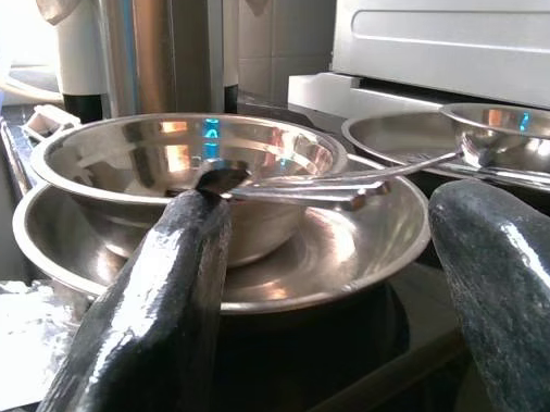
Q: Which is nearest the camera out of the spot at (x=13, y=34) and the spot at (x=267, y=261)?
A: the spot at (x=267, y=261)
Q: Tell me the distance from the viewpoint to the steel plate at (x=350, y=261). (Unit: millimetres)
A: 202 mm
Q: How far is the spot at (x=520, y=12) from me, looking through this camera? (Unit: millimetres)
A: 391 mm
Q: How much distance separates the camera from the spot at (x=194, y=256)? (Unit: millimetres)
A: 68 mm
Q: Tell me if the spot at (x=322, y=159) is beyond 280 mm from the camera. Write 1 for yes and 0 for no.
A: 0
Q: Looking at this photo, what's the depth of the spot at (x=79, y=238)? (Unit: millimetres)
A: 187 mm
